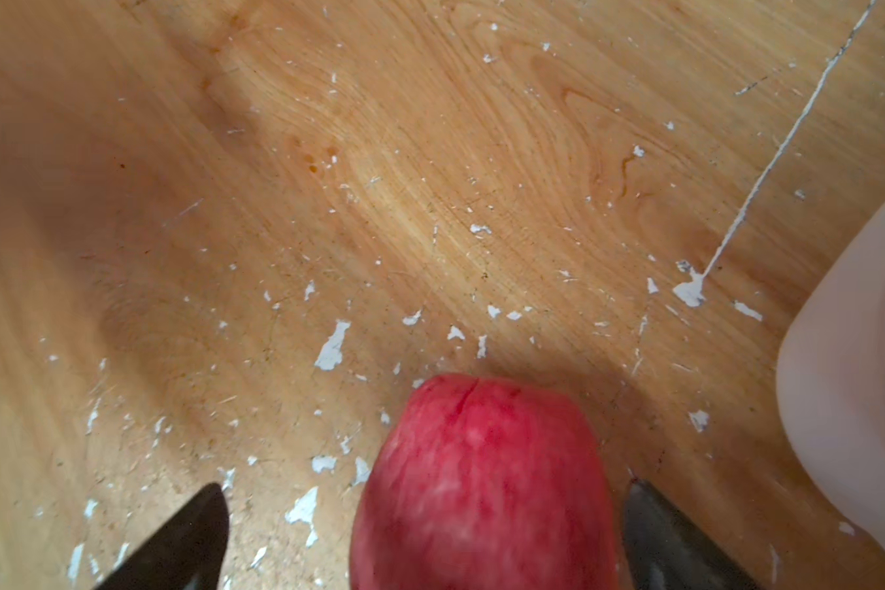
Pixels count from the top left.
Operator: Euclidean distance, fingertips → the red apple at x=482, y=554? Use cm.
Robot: 1.4 centimeters
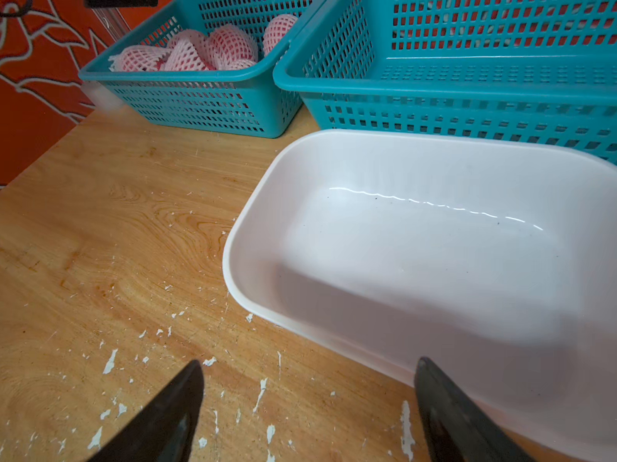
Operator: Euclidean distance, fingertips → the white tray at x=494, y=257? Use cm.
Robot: 18.4 centimeters
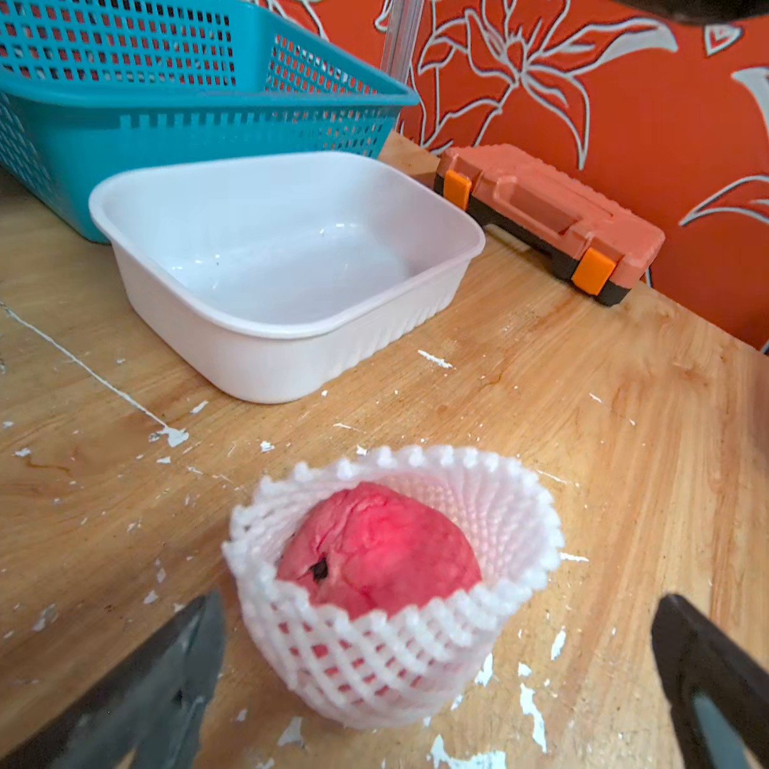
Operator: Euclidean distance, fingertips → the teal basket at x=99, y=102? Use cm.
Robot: 27.9 centimeters
